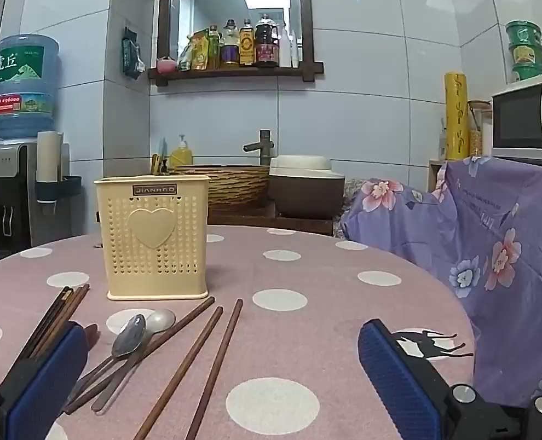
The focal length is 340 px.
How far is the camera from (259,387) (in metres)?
0.251

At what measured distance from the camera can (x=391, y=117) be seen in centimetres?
137.6

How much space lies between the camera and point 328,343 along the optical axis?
12.74 inches

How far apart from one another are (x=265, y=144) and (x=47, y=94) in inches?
34.50

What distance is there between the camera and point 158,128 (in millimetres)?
1454

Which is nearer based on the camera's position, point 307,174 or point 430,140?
point 307,174

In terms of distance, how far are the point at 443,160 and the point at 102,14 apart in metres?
1.494

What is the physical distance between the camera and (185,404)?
0.222m

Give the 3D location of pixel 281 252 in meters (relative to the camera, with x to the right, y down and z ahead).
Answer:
(0.020, 0.063, 0.652)

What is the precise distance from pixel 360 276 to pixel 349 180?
0.834m

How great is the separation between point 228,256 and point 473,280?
0.744 meters

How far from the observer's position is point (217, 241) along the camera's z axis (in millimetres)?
720

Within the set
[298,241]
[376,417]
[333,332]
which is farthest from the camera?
[298,241]

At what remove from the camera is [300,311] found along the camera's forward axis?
40.2cm

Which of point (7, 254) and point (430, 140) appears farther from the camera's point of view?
point (430, 140)

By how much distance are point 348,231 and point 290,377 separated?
2.454 ft

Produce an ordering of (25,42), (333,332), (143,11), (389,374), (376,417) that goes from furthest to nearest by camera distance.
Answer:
(143,11) > (25,42) > (333,332) > (376,417) > (389,374)

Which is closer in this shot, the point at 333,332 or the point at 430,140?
the point at 333,332

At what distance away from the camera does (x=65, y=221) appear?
110.1cm

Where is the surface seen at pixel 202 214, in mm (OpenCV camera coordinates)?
(-83, -6, 402)

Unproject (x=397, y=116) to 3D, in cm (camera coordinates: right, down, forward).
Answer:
(57.2, -45.4, 137.3)

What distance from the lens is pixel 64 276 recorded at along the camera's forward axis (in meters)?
0.454

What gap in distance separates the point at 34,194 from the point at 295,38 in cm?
122.7
